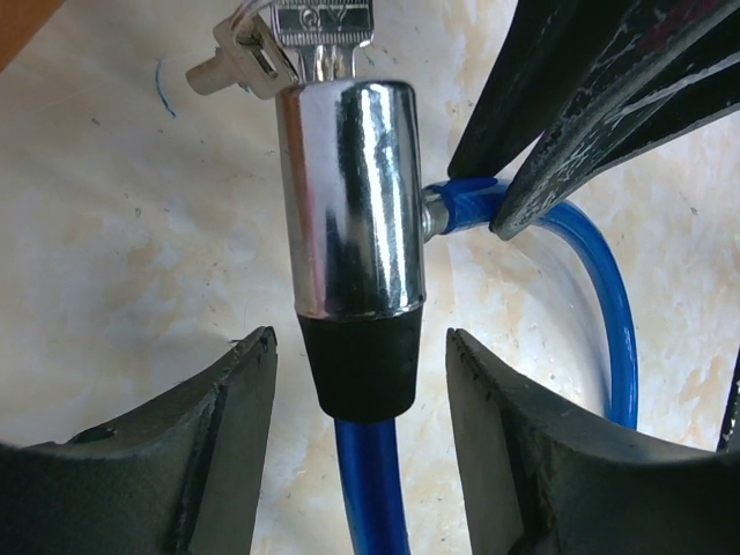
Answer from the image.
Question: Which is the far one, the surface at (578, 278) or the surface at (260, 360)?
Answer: the surface at (578, 278)

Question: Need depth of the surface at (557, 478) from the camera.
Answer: around 6.3 cm

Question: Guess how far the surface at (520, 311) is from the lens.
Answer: around 23.1 cm

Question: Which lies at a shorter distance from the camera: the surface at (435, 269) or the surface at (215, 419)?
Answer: the surface at (215, 419)

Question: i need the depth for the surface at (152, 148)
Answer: around 15.4 cm

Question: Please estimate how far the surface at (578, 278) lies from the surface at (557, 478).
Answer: around 20.6 cm

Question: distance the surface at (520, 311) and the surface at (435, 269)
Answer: around 5.2 cm

